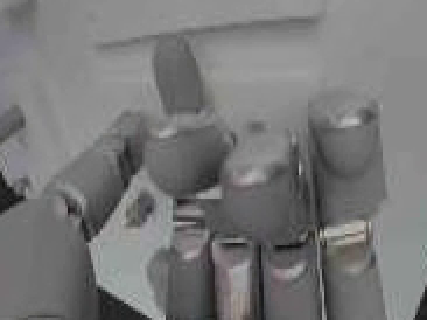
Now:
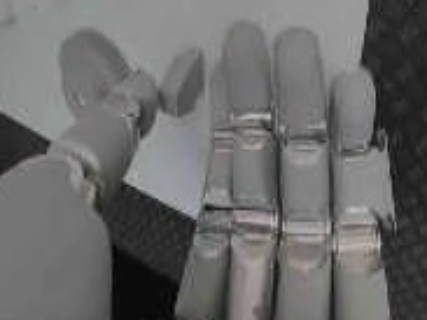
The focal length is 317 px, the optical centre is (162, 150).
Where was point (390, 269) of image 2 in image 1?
out of view
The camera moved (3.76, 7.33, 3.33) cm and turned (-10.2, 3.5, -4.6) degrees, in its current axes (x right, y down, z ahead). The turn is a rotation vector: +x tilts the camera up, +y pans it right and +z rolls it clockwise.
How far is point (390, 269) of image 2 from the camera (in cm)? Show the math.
Same point in image 1: out of view, so can't triangulate
Depth ≈ 13.8 cm
